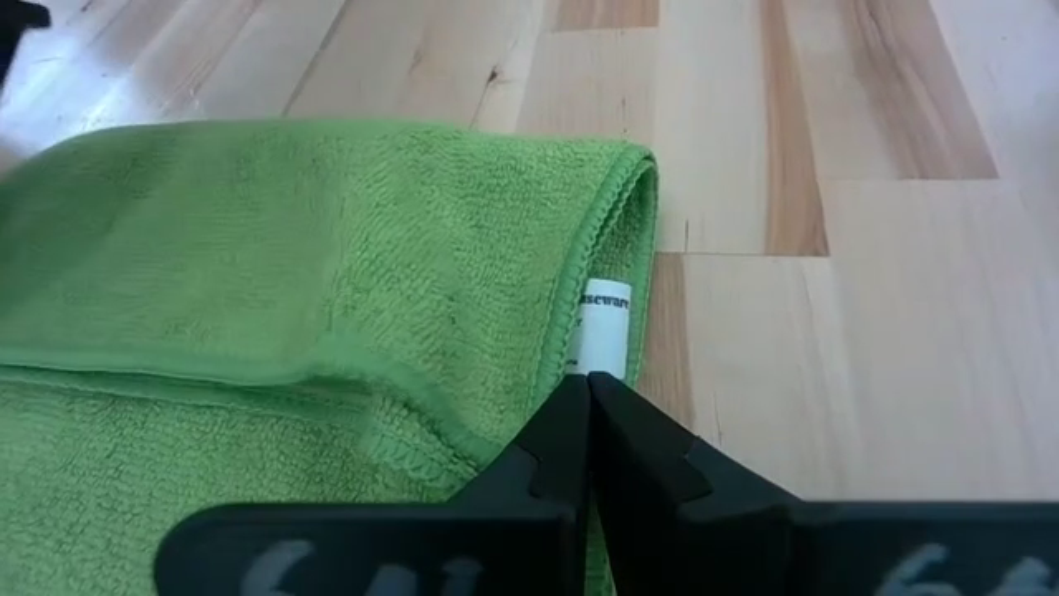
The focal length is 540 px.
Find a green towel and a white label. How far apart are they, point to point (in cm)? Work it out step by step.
Green towel: pixel (292, 283), depth ≈ 13.8 cm
White label: pixel (598, 355), depth ≈ 11.6 cm
Difference in the image plane ≈ 7.8 cm
Depth difference = 13.8 − 11.6 = 2.2 cm
Total distance = √(difference in the image plane² + depth difference²) = √(7.8² + 2.2²) = 8.1 cm
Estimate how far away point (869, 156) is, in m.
0.142
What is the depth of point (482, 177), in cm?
13.9
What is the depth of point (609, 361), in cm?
11.5
